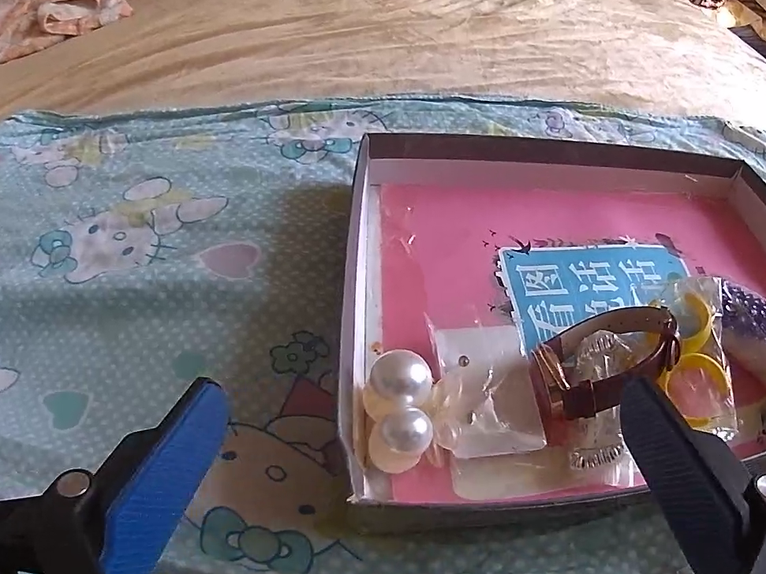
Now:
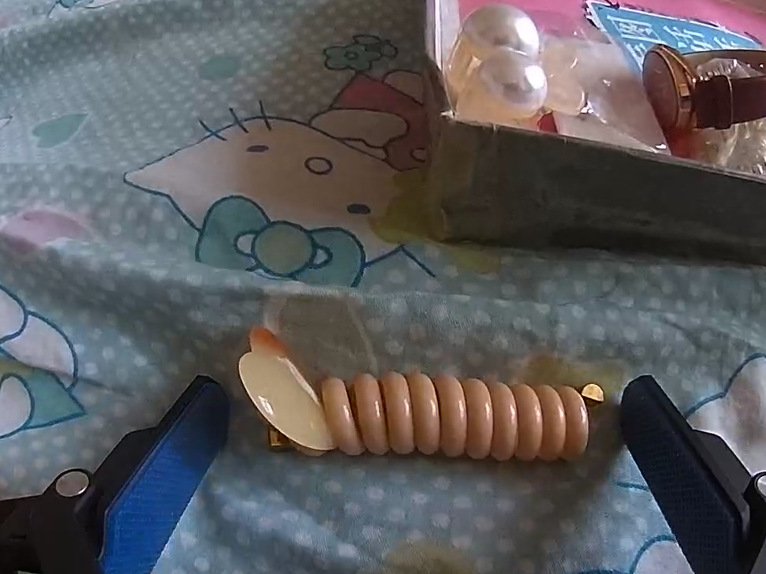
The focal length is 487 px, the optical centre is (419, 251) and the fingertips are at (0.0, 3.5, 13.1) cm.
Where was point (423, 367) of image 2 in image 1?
out of view
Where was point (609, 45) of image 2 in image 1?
[509, 320]
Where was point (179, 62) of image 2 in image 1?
[155, 352]
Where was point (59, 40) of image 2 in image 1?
[48, 306]
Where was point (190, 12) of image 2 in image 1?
[158, 301]
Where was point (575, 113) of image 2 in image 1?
[465, 421]
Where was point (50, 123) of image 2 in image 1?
[57, 396]
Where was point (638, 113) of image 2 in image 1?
[522, 405]
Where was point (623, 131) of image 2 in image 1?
[504, 430]
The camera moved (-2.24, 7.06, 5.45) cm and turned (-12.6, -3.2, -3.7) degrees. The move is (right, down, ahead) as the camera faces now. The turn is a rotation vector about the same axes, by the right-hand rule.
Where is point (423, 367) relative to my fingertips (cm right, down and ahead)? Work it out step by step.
Same point in image 1: out of view, so can't triangulate
Depth by eye ≈ 10.4 cm
Right of the camera = (x − centre x) × depth ÷ focal length = (423 − 419) × 10.4 ÷ 487 = 0.1 cm
Down from the camera = (y − centre y) × depth ÷ focal length = (367 − 251) × 10.4 ÷ 487 = 2.5 cm
Offset = (right, down, depth) − fingertips = (0.1, 2.5, 10.4) − (0.0, 3.5, 13.1) = (0.1, -1.0, -2.7) cm
Between the fingers? maybe
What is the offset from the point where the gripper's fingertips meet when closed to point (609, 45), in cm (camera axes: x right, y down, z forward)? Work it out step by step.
Same point in image 1: (509, 320)
Lens distortion: too large to triangulate
Depth by eye ≈ 17.1 cm
Right of the camera ≈ 7.6 cm
Down from the camera ≈ -8.2 cm
Offset = (right, down, depth) − fingertips = (7.6, -8.2, 17.1) − (0.0, 3.5, 13.1) = (7.6, -11.7, 4.0) cm
Between the fingers? no
